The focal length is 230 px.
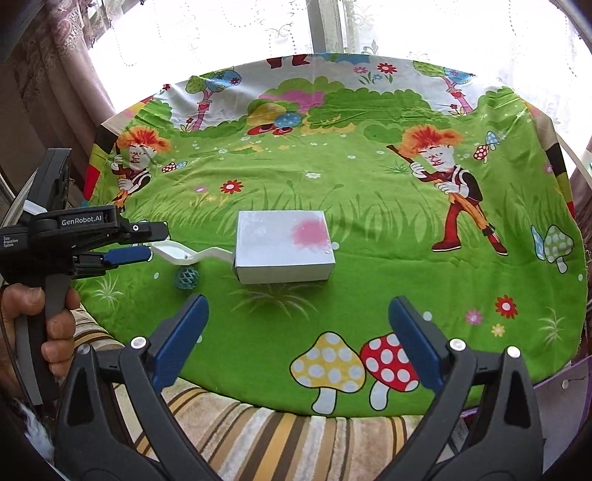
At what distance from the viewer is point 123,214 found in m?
0.332

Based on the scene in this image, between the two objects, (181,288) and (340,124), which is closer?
(181,288)

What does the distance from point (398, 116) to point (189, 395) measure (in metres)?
0.512

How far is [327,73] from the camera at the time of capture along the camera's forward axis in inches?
16.67

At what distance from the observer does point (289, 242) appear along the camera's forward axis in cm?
20.7

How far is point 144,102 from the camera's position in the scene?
40.6 centimetres

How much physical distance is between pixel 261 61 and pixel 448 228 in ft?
1.778

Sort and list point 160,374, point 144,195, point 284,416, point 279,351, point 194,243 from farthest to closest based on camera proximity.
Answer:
point 144,195 > point 194,243 > point 279,351 > point 284,416 > point 160,374

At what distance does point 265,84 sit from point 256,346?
0.527 meters

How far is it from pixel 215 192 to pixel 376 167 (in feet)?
0.824

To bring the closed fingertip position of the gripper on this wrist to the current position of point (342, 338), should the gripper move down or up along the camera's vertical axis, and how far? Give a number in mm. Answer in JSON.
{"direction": "down", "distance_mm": 60}

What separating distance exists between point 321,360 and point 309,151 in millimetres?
315

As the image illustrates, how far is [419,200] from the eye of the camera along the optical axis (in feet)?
0.883

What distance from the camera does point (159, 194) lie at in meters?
0.366

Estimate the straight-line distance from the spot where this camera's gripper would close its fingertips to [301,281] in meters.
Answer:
0.090

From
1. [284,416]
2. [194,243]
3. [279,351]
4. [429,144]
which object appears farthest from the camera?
[429,144]

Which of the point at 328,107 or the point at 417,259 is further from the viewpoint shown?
the point at 328,107

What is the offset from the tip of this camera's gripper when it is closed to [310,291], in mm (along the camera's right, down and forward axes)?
(9, 23, 89)

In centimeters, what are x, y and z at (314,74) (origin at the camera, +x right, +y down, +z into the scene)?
(3.5, -35.4, 42.9)

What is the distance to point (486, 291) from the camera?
6.99 inches

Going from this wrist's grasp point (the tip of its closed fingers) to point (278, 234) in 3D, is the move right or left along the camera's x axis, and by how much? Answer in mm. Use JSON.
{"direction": "left", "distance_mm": 21}

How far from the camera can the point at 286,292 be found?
0.725 feet

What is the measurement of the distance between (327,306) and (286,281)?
46 millimetres

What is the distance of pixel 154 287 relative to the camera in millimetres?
243

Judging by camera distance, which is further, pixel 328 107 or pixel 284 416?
pixel 328 107

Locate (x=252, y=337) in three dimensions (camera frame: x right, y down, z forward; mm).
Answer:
(-44, 102, 196)

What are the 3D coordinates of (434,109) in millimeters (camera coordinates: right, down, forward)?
(268, -240, 349)
